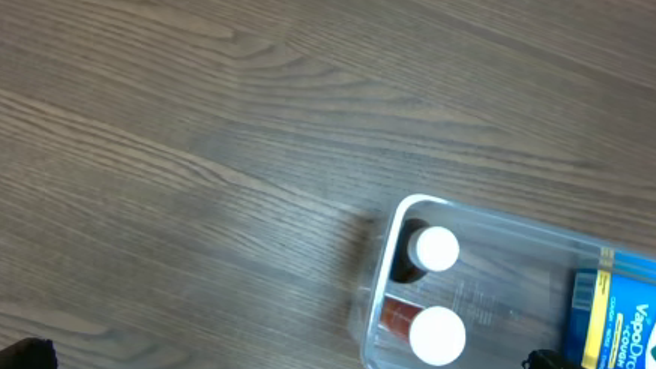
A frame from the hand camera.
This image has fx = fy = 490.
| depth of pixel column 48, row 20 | 41.2 centimeters |
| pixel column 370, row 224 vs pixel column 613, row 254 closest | pixel column 613, row 254 |
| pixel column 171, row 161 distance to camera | 41.5 centimeters |
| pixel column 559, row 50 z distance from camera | 50.3 centimeters |
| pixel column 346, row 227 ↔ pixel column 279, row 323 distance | 10.1 centimeters |
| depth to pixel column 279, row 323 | 41.4 centimeters |
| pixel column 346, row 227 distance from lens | 43.7 centimeters |
